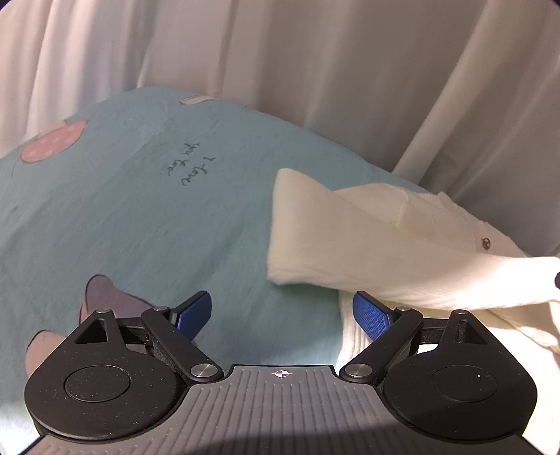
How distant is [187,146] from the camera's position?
29.4 cm

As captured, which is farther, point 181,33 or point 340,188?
point 181,33

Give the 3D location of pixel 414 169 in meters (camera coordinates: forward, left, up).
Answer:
(0.396, -0.226, 0.105)

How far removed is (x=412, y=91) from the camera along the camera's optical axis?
32.7 centimetres

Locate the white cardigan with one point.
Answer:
(403, 238)

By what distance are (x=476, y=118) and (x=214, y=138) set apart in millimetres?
412

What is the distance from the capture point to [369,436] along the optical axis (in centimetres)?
3.8

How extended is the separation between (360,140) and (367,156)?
34 mm

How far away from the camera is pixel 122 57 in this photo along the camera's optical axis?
1.238 feet

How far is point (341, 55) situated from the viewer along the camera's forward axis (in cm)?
31.8

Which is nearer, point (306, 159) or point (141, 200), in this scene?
point (141, 200)

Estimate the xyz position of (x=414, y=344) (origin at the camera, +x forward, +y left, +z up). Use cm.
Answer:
(8.0, -4.9, -4.2)

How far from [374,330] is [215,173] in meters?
0.22

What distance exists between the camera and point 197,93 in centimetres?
42.4

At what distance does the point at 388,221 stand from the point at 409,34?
291 millimetres

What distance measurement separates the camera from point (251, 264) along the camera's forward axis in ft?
0.65

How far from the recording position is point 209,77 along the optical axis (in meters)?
0.41

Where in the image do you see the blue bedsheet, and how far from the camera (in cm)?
(140, 217), 20.4 cm

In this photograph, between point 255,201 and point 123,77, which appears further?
point 123,77
